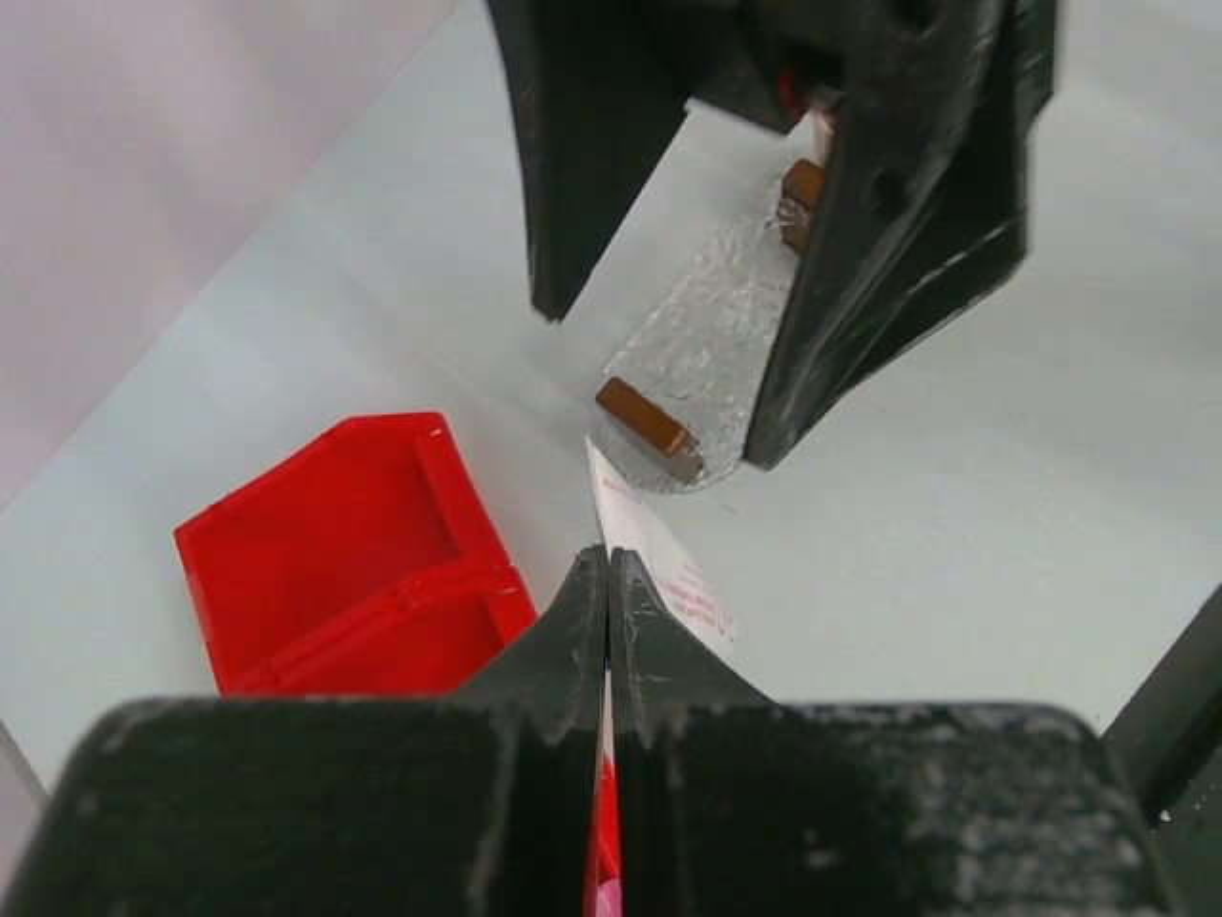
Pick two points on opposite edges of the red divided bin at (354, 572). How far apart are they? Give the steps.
Actual size ≈ 18.2 cm
Edge pixels: (207, 646), (485, 513)
Apparent size = sqrt((485 - 207)^2 + (646 - 513)^2) = 308 px
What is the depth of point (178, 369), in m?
0.608
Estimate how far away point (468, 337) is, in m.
0.554
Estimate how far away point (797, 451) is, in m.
0.478
